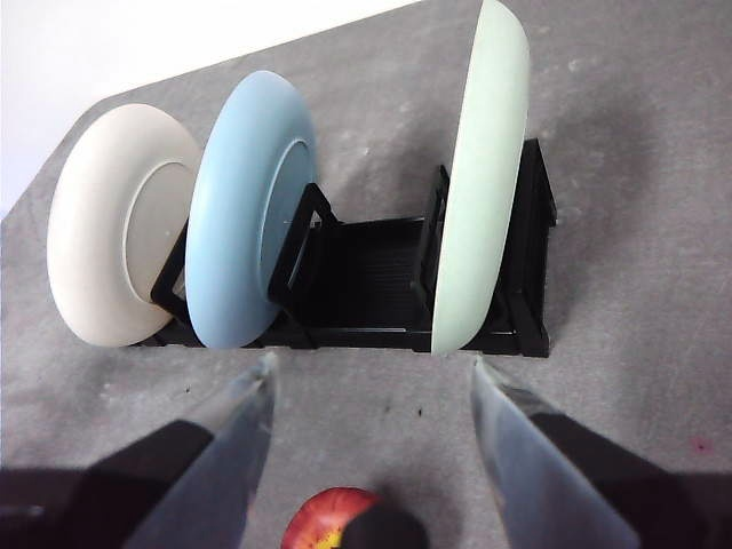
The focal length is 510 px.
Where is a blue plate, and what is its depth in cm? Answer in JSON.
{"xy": [257, 165], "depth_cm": 29.7}
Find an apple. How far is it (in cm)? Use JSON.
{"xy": [316, 526], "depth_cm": 26.4}
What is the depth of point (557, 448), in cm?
8.7
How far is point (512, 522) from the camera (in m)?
0.10
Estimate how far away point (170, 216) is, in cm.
42.4
